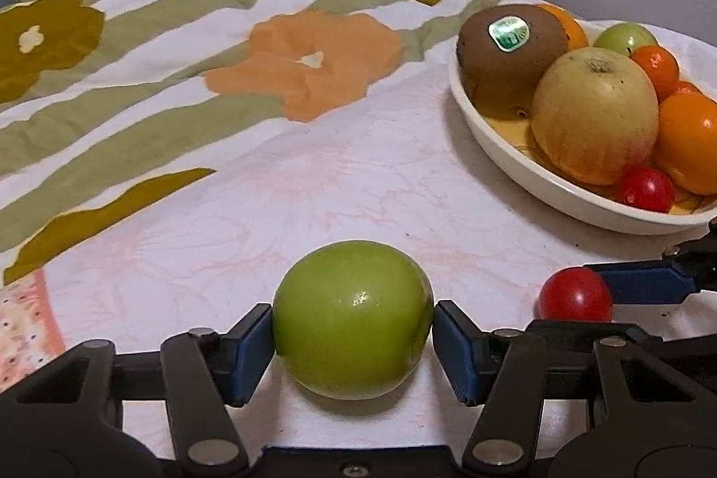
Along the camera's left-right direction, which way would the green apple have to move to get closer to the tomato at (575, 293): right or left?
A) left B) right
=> B)
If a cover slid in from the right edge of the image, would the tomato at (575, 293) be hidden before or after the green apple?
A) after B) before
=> B)
